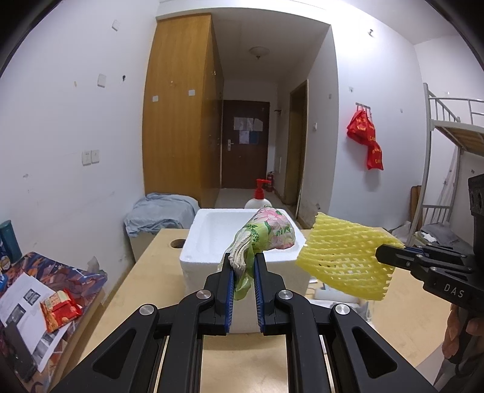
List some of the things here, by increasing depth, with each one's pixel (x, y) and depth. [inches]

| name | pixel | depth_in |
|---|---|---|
| white foam box | [211, 231] | 14.5 |
| red plastic bag | [361, 129] | 52.7 |
| blue-gray cloth | [155, 212] | 55.1 |
| wooden wardrobe | [183, 103] | 56.4 |
| printed white paper | [240, 123] | 150.8 |
| printed white paper | [250, 123] | 151.1 |
| printed white paper | [258, 125] | 151.8 |
| printed white paper | [244, 138] | 155.6 |
| fire extinguisher | [269, 188] | 162.6 |

